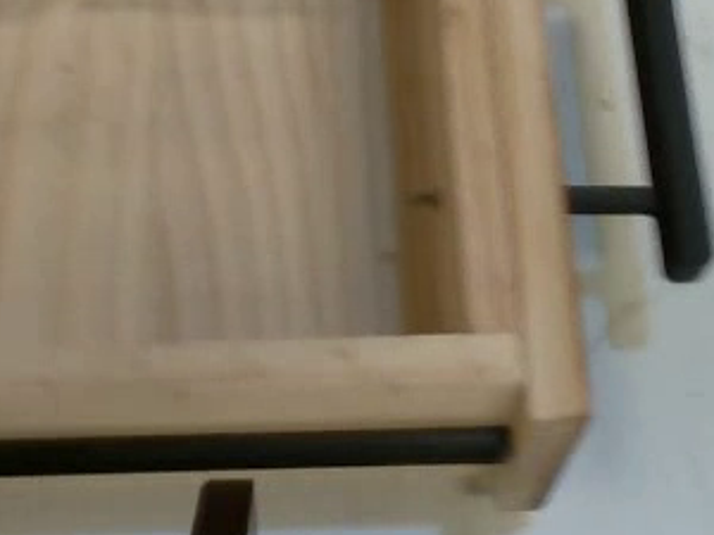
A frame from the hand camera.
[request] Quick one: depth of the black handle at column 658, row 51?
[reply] 49.9 cm
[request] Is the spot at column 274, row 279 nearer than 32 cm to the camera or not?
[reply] no
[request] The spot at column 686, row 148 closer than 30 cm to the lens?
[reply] no
